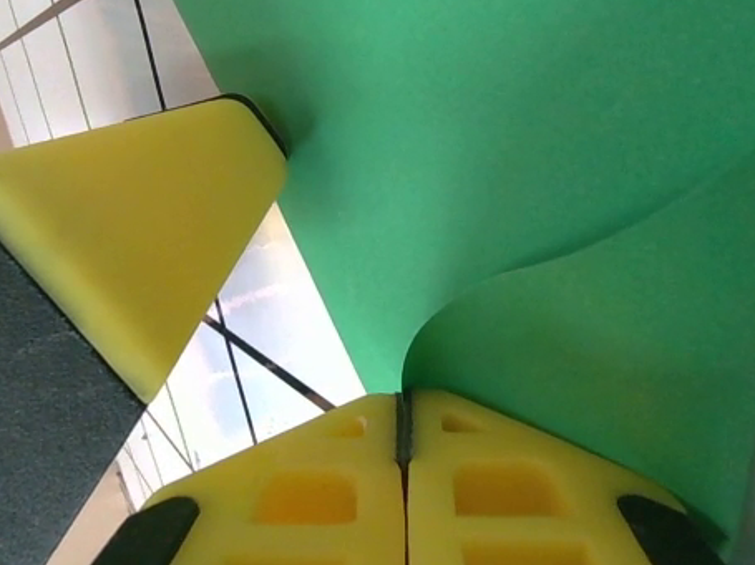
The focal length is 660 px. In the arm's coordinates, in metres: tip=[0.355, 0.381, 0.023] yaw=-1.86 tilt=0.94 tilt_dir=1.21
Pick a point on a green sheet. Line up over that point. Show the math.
Green sheet: pixel (530, 15)
Spot straight below the gripper: (453, 402)
Error right in the picture: about 0.012 m
Error up in the picture: about 0.058 m
Picture right, in the arm's axes = (cos(yaw), sin(yaw)) = (cos(-1.86), sin(-1.86)) = (-0.285, -0.958)
Picture up, in the arm's axes = (-sin(yaw), cos(yaw)) = (0.958, -0.285)
Move = error right * picture right + error up * picture up = 0.012 * (-0.285, -0.958) + 0.058 * (0.958, -0.285) = (0.052, -0.028) m
Target = tip + move = (0.355, 0.381) + (0.052, -0.028) = (0.407, 0.353) m
Distance to move = sqrt(0.052^2 + (-0.028)^2) = 0.059 m
Lined up to begin with (within 0.02 m)? 0.059 >= 0.02, so no
